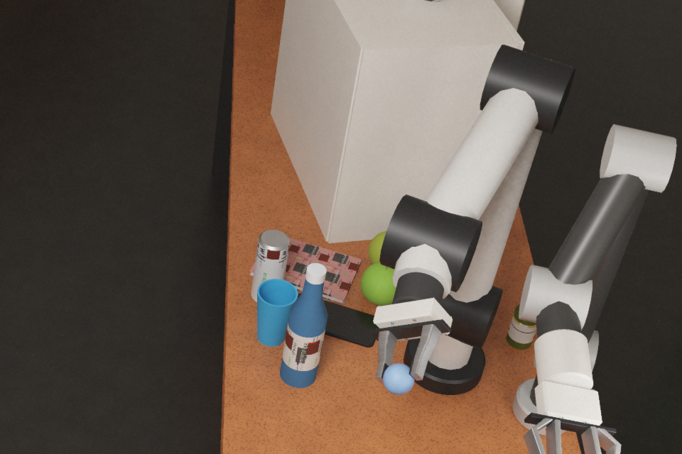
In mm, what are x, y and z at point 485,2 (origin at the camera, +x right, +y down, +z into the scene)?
(257, -400, 2230)

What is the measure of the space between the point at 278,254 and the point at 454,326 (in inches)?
12.63

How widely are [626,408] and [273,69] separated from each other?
3.883 ft

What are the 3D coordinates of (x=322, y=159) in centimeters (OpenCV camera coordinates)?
(-3.3, -12.3, 229.0)

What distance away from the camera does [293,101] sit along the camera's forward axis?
244.1cm

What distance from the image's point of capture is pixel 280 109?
2526 mm

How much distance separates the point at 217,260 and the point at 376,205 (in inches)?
40.35

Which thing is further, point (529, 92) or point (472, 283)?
point (472, 283)

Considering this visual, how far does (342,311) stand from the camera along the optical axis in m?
2.162

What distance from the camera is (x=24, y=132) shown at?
352.1 centimetres

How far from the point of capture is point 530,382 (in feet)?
6.744

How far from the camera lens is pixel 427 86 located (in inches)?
84.00

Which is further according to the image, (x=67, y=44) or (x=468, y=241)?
(x=67, y=44)

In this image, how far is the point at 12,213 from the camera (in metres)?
3.247

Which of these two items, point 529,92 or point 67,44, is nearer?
point 529,92

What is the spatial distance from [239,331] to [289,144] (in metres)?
0.522

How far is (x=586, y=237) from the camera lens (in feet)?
5.562
